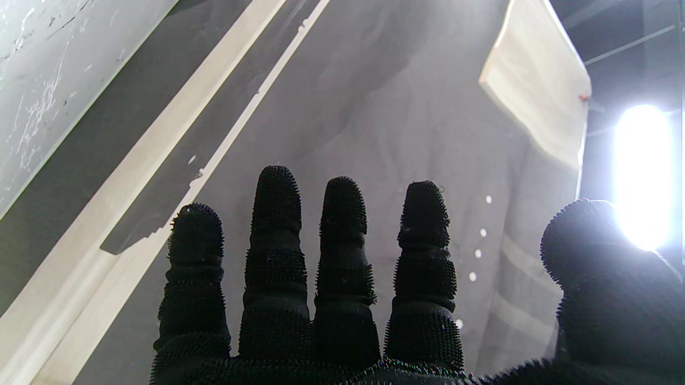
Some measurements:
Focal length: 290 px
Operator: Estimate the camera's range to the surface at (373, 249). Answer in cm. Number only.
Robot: 57
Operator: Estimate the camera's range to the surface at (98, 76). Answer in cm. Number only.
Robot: 34
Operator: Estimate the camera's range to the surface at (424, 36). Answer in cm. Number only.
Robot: 67
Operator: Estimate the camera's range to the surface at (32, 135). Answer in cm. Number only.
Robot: 29
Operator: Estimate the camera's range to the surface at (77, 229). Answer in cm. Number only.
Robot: 35
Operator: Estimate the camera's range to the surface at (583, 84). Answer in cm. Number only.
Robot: 105
